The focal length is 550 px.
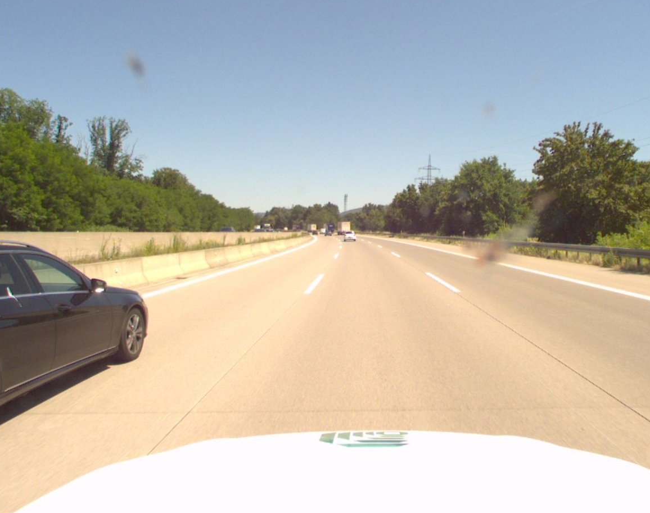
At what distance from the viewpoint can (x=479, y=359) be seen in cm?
621

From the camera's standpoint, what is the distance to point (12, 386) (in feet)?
15.2

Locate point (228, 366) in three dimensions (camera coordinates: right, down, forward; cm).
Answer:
(-108, 122, 638)

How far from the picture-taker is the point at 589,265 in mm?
20592

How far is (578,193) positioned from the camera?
33.8m

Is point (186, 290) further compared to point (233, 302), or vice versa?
point (186, 290)

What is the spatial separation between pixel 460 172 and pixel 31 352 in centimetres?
6709

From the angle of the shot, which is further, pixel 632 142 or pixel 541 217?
pixel 541 217

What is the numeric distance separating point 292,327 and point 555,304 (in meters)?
5.35

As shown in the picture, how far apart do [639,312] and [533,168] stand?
3209cm

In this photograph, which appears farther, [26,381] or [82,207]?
[82,207]

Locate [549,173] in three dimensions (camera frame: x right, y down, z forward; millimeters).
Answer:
(15075, -5473, 35332)

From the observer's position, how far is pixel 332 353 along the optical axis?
22.5 ft

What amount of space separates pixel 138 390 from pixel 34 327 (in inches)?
45.2

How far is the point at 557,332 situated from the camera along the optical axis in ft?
25.7

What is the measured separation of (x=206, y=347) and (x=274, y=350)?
3.33 ft

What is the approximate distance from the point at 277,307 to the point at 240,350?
3874mm

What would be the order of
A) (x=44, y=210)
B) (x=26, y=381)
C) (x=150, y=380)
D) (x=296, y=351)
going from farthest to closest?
(x=44, y=210) > (x=296, y=351) > (x=150, y=380) > (x=26, y=381)

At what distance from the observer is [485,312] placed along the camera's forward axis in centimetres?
974

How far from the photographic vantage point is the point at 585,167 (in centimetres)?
3524

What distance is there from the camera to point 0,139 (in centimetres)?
4891

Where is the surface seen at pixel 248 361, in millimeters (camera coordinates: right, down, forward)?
(-865, 1203, 6506)

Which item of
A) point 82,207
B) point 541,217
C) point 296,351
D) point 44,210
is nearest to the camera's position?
point 296,351
